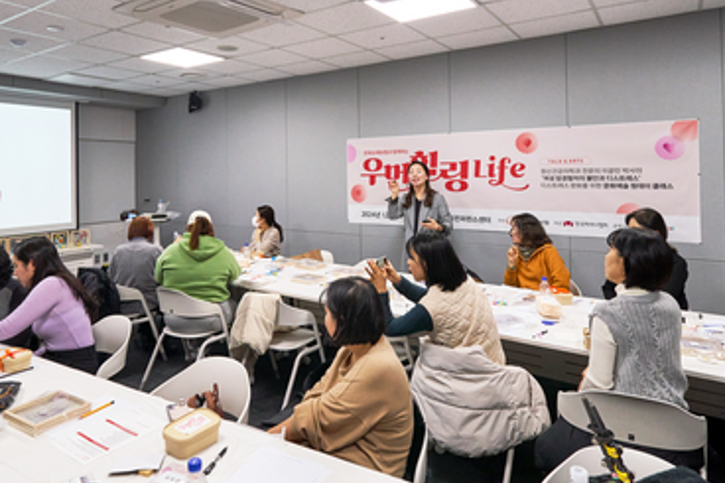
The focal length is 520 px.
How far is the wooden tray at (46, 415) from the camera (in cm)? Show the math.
Edges: (13, 426), (81, 398)
Physical size ≈ 26.8 cm
Size in pixels = √((81 - 13)² + (426 - 398)²) = 74 px
Depth = focal length × physical size / size in pixels = 520 × 26.8 / 74 = 188.3 cm
